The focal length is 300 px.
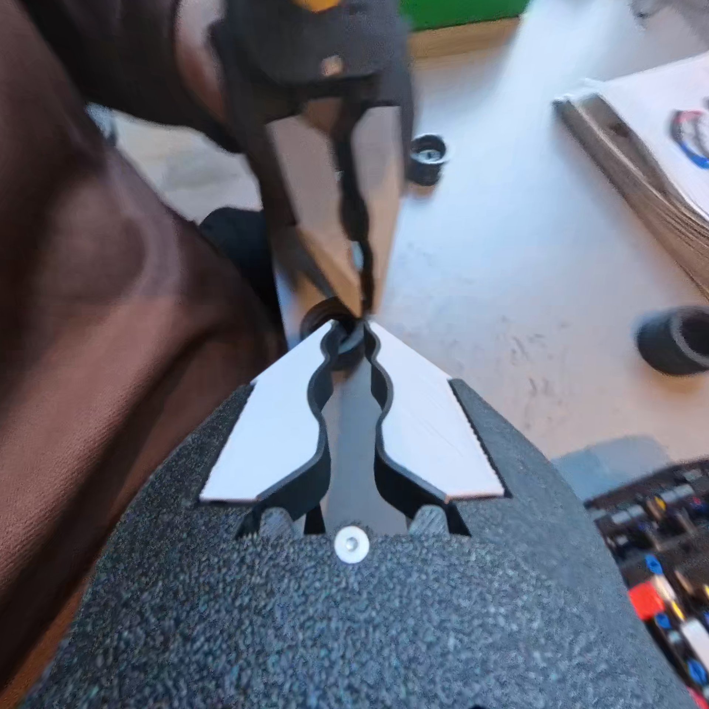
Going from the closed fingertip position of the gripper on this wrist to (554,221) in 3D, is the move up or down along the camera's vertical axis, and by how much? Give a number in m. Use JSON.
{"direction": "up", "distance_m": 0.089}

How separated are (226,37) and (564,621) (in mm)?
190

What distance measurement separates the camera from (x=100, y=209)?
0.145 metres

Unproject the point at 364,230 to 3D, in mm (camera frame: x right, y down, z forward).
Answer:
(5, -68, 163)

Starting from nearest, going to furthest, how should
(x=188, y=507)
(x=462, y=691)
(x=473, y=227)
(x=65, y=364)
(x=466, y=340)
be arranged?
(x=462, y=691) → (x=188, y=507) → (x=65, y=364) → (x=466, y=340) → (x=473, y=227)

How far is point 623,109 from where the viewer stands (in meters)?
0.230

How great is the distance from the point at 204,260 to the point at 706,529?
285mm

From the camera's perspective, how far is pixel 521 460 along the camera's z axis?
0.234 feet

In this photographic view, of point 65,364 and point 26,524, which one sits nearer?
point 26,524

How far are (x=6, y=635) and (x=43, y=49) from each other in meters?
0.236

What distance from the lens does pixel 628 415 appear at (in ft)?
0.611

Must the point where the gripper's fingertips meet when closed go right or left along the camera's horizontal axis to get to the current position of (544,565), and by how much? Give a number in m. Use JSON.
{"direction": "right", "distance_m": 0.034}

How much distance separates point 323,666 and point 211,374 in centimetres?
15.6

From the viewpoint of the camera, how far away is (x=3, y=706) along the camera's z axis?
0.108m

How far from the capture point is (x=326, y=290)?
0.693 ft

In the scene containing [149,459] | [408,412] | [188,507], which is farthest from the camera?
[149,459]

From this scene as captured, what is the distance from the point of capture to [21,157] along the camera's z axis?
116 mm

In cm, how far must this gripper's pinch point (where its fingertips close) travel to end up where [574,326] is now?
16.0

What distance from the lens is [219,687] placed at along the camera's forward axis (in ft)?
0.123

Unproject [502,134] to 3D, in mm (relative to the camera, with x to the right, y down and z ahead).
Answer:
(127, -189, 255)

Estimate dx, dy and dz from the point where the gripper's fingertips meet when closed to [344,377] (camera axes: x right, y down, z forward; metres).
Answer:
(-0.006, 0.029, 0.040)

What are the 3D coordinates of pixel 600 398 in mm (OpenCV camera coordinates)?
(157, 28, 190)

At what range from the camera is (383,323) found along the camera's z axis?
0.669ft

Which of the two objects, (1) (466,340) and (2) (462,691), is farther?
(1) (466,340)

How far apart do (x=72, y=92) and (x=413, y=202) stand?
0.207 metres

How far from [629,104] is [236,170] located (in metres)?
1.214

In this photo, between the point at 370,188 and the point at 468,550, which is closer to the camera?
the point at 468,550
